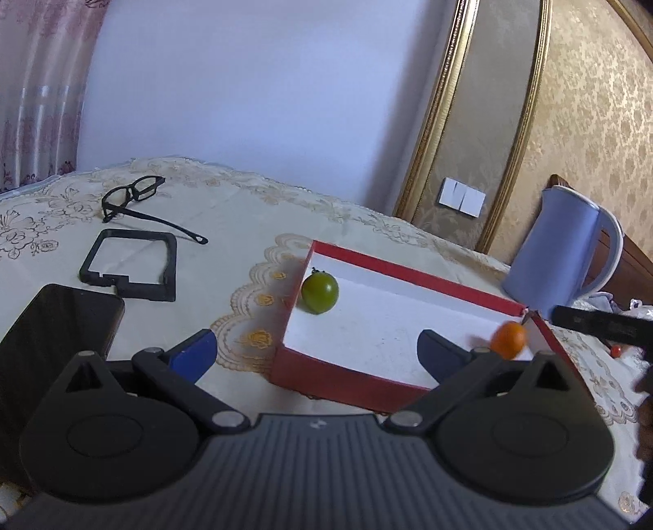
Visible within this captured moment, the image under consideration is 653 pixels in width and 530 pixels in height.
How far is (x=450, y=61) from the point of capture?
0.733 m

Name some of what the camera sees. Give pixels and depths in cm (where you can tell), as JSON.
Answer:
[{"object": "dark phone", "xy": [56, 326]}, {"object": "blue kettle", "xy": [555, 253], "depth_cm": 40.7}, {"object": "small orange fruit", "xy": [508, 339], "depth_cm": 23.5}, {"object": "dark bar", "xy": [600, 323]}, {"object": "green tomato", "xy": [319, 292], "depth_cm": 25.8}, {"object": "small red fruit", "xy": [617, 349]}]

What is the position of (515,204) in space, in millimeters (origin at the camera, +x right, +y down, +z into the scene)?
(763, -203, 981)

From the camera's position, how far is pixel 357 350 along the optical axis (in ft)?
0.779

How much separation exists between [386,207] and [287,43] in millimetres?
644

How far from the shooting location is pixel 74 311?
162 mm

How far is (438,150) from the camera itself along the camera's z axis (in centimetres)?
86.3

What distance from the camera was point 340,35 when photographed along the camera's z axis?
30.82 inches

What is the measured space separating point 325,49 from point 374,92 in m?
0.212

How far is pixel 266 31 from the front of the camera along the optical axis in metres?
0.764

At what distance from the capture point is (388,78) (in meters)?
0.849

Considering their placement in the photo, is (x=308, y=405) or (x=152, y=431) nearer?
(x=152, y=431)

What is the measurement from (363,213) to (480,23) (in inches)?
32.55

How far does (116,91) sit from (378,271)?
3.592ft

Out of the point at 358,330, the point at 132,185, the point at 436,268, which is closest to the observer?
the point at 358,330

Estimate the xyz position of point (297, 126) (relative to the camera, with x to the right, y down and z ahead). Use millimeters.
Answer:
(-65, -418, 903)

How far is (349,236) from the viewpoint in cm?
49.4

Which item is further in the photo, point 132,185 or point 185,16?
point 185,16
